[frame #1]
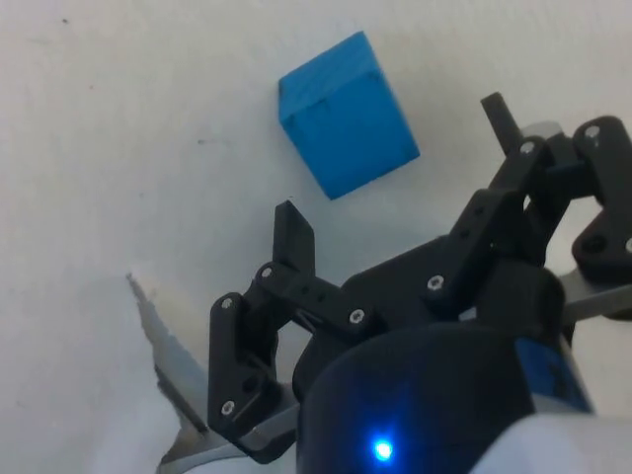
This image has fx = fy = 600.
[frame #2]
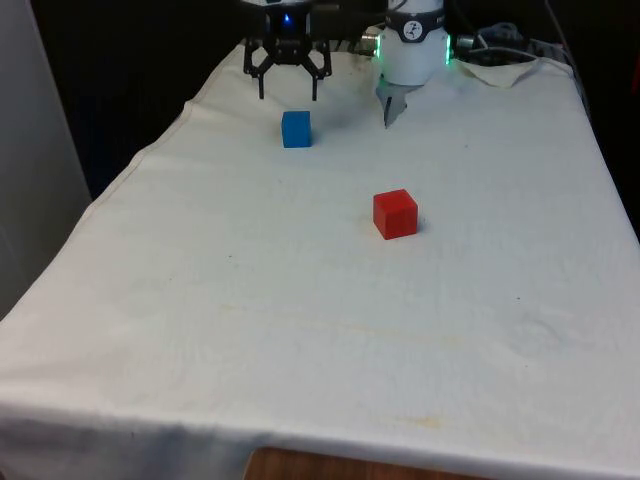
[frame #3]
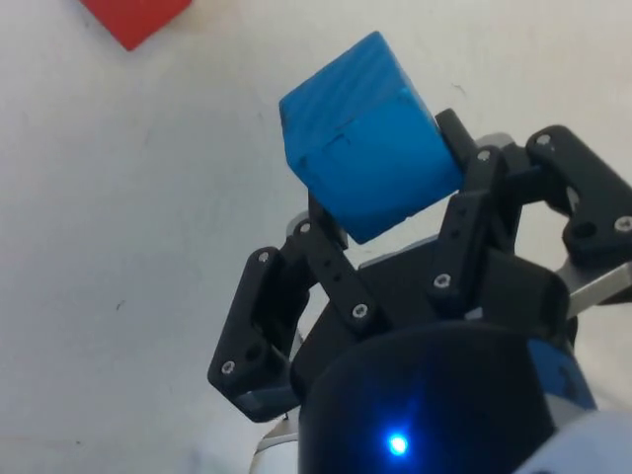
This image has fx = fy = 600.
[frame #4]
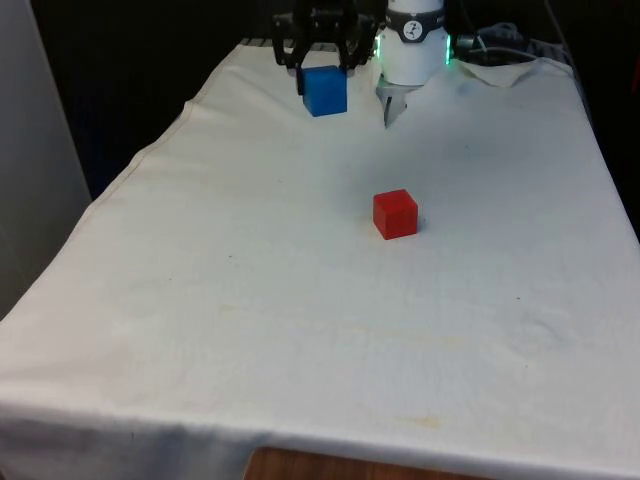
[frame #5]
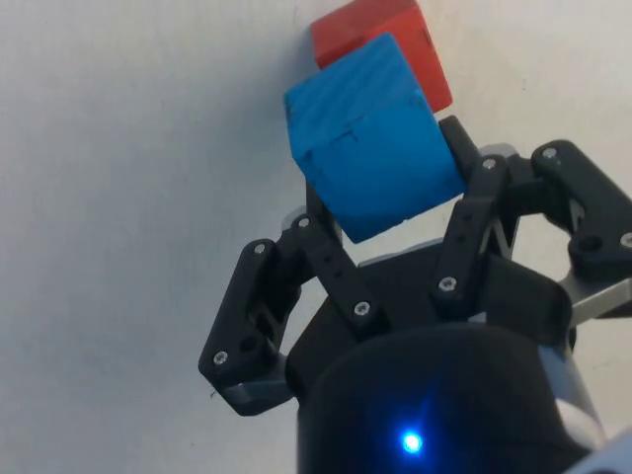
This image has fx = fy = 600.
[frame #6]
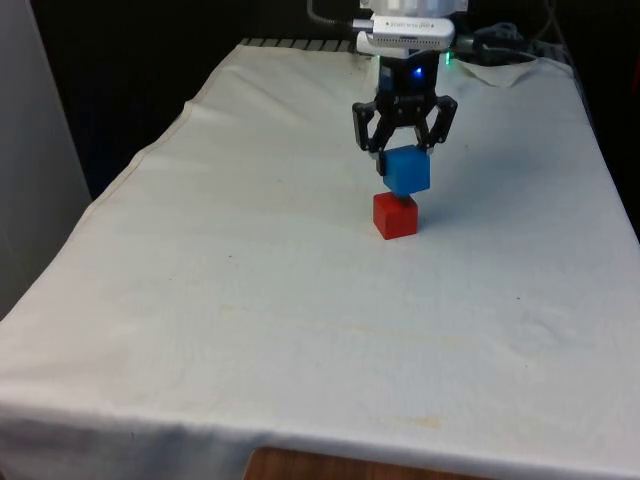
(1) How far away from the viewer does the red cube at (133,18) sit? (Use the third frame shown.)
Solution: around 35 cm
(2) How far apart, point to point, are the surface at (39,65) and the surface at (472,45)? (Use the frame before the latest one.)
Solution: around 22 cm
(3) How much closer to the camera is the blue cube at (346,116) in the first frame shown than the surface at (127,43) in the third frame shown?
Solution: 10 cm
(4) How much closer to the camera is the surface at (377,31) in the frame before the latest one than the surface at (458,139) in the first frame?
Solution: 7 cm
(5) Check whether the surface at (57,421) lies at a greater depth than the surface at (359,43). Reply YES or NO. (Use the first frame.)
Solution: YES
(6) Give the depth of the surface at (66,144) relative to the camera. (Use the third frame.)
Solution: around 44 cm
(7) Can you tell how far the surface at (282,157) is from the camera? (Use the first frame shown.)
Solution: around 33 cm
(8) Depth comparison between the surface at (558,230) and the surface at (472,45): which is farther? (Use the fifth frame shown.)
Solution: the surface at (558,230)
